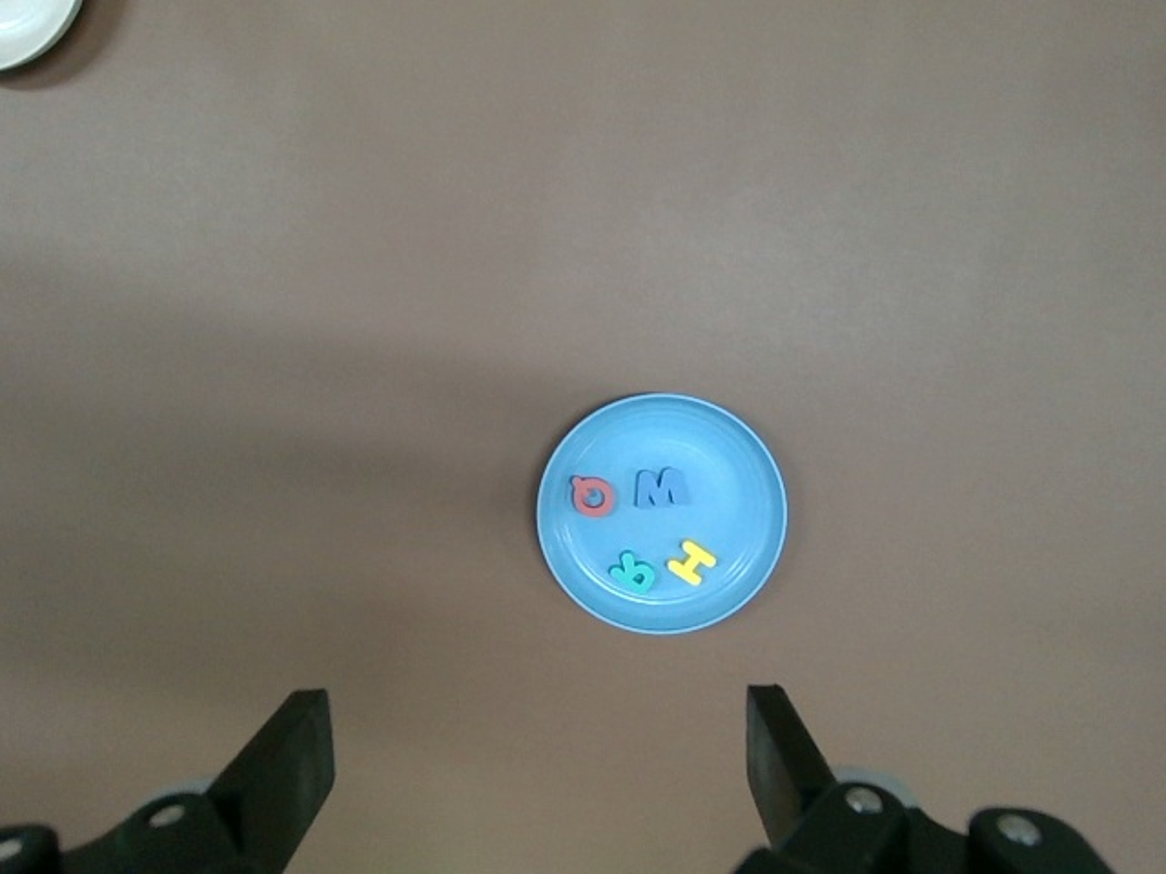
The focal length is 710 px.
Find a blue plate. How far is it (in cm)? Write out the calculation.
Position in the image: (662, 492)
Opposite edges: (536, 513), (786, 513)
Apparent size = 786 − 536 = 250 px
Real size ≈ 19.8 cm
Distance = focal length × real size / apparent size = 710 × 19.8 / 250 = 56.2 cm
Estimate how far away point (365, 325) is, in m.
0.57
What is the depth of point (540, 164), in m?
0.54
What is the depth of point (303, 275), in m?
0.57
